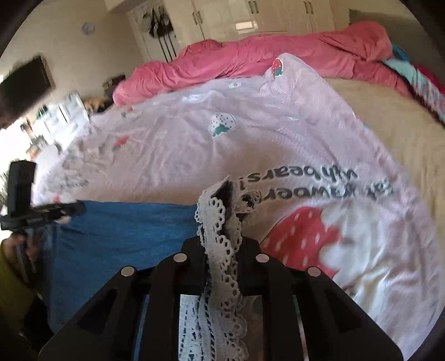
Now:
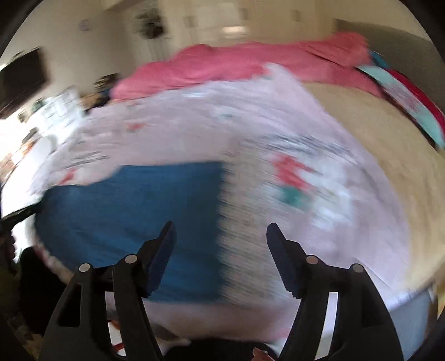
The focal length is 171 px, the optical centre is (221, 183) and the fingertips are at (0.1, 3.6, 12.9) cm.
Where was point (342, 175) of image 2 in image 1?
[383, 242]
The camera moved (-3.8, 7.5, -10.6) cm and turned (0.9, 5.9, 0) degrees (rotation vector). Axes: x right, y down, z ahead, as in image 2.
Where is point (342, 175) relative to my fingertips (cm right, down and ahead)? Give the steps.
Match in image 1: (383, 242)
Lens distortion: too large to triangulate
Depth ≈ 22.1 cm
Right of the camera ≈ 19.3 cm
Down from the camera ≈ -1.3 cm
Offset = (right, down, depth) − fingertips = (19.3, -1.3, 22.1) − (0.1, 3.6, 12.9) = (19.2, -4.9, 9.2) cm
Between the fingers? no
